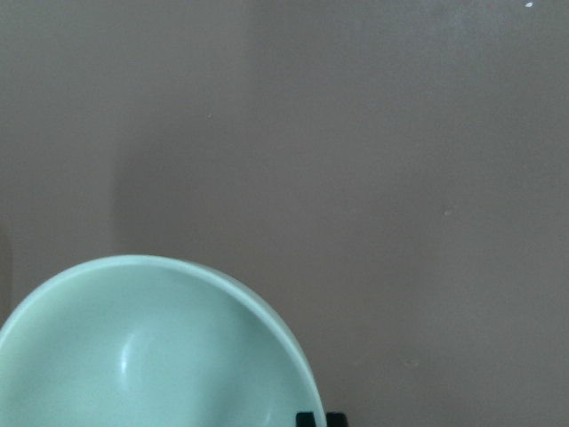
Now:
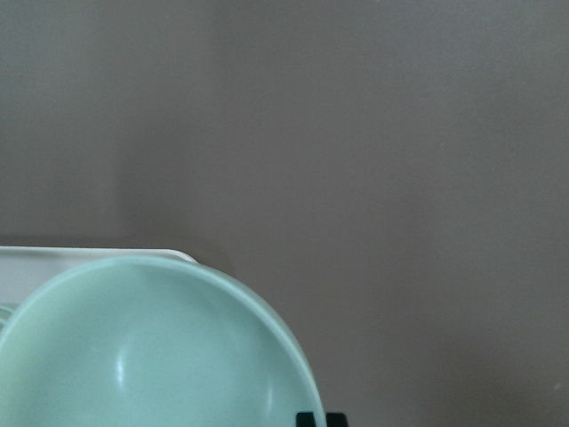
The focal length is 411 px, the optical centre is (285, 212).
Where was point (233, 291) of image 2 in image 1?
moved
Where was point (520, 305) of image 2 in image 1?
[261, 283]
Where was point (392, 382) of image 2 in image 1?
hidden
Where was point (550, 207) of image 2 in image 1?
[296, 189]
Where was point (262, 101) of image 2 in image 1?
[45, 53]
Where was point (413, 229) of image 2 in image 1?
[174, 199]
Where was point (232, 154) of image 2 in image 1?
[14, 105]
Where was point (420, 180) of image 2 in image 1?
[183, 149]
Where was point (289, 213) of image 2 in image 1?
[63, 171]
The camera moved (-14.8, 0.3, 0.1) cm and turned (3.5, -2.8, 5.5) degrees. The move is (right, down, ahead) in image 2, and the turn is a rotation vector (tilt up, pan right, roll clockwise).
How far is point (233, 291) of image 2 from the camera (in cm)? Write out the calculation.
In image 1: it moved, so can't triangulate
Depth ≈ 21.7 cm
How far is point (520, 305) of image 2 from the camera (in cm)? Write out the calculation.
In image 1: (261, 283)
Lens distortion: small
With the camera's turn undone = (261, 283) rotated by (-3.5, 2.8, -5.5) degrees = (289, 310)
Disparity in x = 289 - 520 = -231 px
Pixels from centre = 289 - 285 = 4 px
Depth = (focal length * move right - pixels from centre * move ahead) / disparity = (411 * (-14.8) - 4 * 0.1) / (-231) = (-6082.8 - 0.4) / (-231) = -6083.2 / (-231) = 26.3 cm
